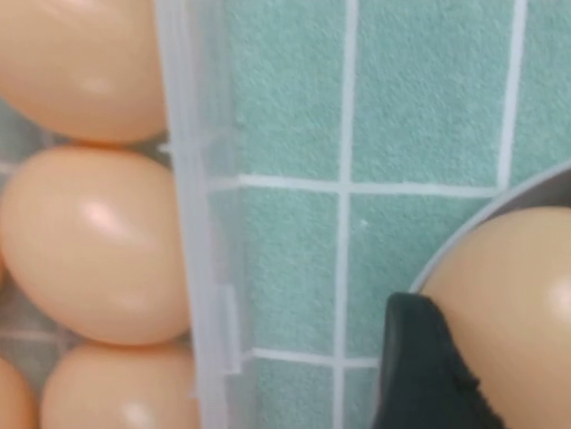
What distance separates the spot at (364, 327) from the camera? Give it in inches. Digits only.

7.1

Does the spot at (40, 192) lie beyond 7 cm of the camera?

yes

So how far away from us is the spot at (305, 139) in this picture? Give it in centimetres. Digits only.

17.3

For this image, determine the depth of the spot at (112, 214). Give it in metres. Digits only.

0.156

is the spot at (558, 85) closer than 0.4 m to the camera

yes

